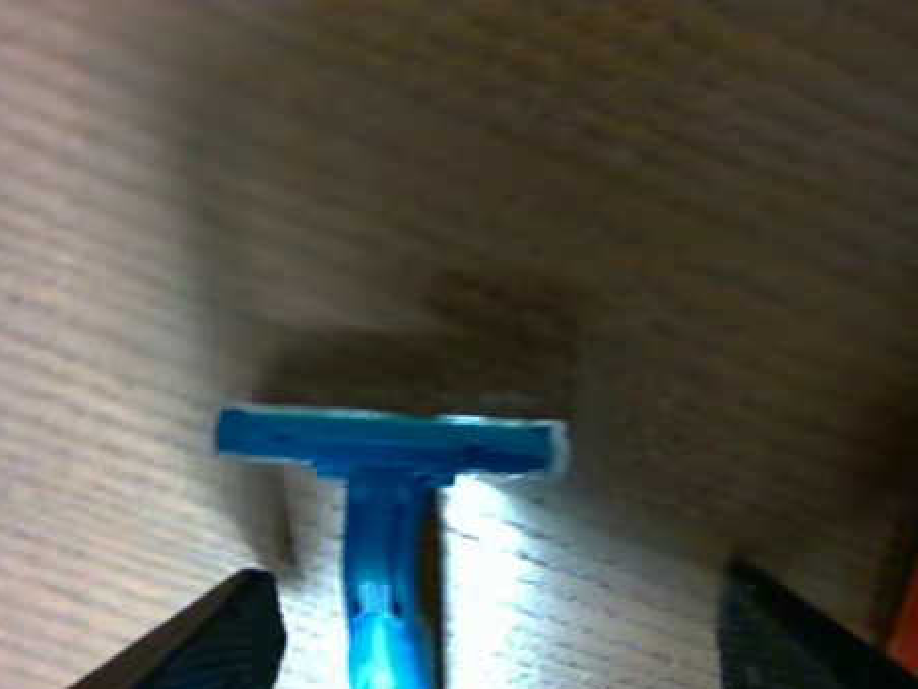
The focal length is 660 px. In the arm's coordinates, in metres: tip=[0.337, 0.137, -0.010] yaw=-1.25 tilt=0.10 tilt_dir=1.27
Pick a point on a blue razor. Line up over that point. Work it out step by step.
Blue razor: pixel (401, 456)
Going straight down, the gripper lands at: (479, 586)
Gap right in the picture ≈ -0.009 m
Gap up in the picture ≈ 0.027 m
Picture right, in the arm's axes = (cos(yaw), sin(yaw)) = (cos(-1.25), sin(-1.25)) = (0.315, -0.949)
Picture up, in the arm's axes = (-sin(yaw), cos(yaw)) = (0.949, 0.315)
Move = gap right × picture right + gap up × picture up = -0.009 × (0.315, -0.949) + 0.027 × (0.949, 0.315) = (0.023, 0.017) m
Target = tip + move = (0.337, 0.137) + (0.023, 0.017) = (0.360, 0.154) m
Length of the move = √(0.023² + 0.017²) = 0.029 m
Already lined up (within 0.02 m)? 0.029 ≥ 0.02, so no
